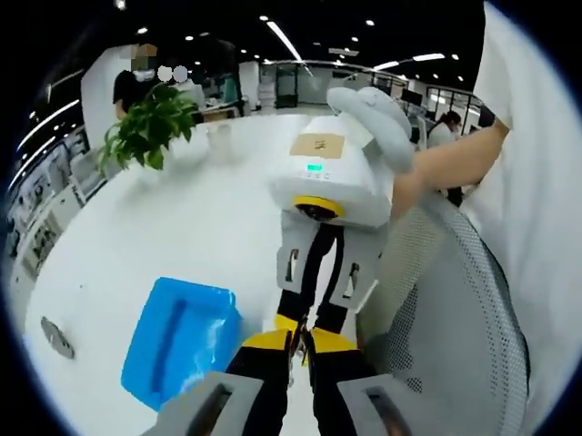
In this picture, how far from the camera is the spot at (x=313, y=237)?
5.6 in.
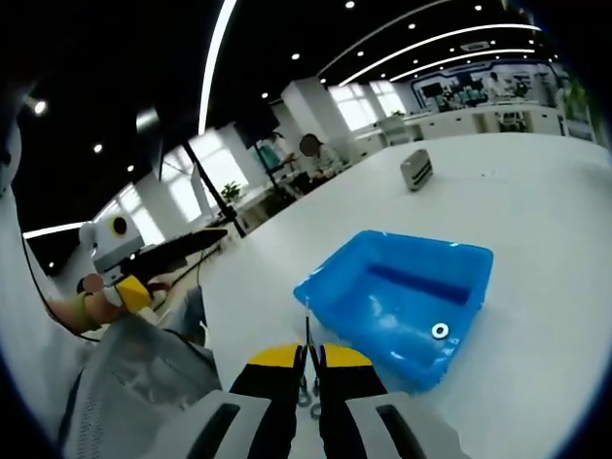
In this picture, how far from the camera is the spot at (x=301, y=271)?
13.6 in.
